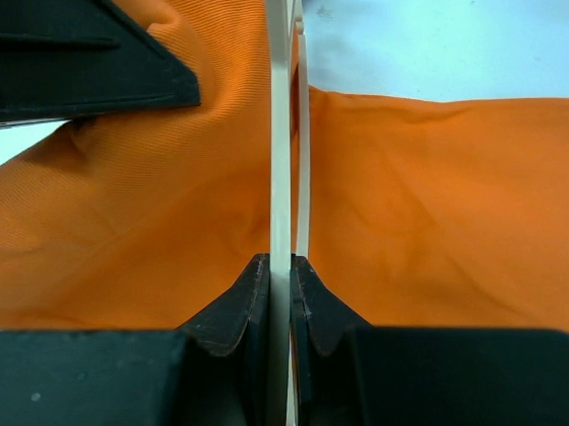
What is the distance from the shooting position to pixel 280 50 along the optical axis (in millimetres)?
151

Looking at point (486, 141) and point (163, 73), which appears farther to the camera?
point (486, 141)

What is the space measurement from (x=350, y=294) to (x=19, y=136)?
1.295ft

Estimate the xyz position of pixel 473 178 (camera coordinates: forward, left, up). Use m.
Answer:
(0.290, -0.137, 0.025)

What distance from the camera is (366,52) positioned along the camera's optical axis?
0.379 meters

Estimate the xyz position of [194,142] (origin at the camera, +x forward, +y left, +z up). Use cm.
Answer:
(17.5, 4.0, 3.1)

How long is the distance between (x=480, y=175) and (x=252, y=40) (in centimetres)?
19.4

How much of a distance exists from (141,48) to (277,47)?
5.1 centimetres

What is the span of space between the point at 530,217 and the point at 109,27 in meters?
0.273

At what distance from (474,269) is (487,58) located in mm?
200

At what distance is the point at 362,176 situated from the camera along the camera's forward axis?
1.021 feet

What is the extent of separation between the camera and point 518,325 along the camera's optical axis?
25.3cm

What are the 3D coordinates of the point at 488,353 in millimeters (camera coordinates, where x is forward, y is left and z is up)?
(33, -17, -12)

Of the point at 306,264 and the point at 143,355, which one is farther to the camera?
the point at 306,264

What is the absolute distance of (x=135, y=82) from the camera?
0.145m

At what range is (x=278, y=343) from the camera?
114 mm

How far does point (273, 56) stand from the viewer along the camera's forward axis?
0.152 meters

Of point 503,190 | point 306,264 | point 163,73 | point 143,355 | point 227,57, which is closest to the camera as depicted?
point 143,355

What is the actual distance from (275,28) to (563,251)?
237mm

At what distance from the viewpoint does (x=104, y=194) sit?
6.49 inches

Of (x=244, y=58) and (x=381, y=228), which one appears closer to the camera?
(x=244, y=58)

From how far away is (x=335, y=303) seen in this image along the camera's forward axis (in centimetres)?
9.7

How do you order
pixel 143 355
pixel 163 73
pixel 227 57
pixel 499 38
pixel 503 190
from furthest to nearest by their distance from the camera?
pixel 499 38, pixel 503 190, pixel 227 57, pixel 163 73, pixel 143 355
